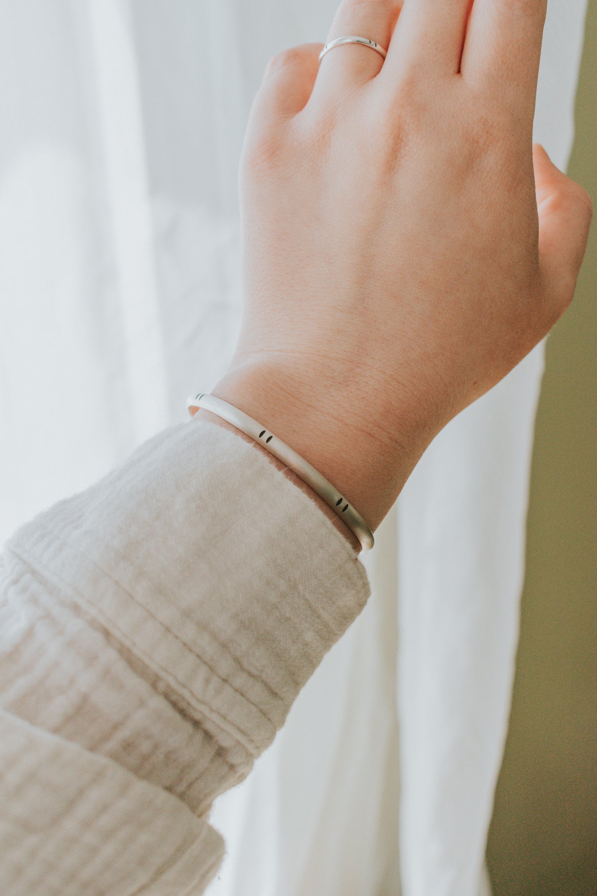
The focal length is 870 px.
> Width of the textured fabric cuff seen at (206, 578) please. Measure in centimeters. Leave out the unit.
7.1
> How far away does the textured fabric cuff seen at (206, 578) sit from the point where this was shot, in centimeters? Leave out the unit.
21.4
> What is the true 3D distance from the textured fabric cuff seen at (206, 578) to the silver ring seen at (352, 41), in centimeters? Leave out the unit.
18.8
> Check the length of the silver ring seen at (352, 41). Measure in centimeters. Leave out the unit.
1.9
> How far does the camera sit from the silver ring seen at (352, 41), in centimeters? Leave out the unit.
29.0
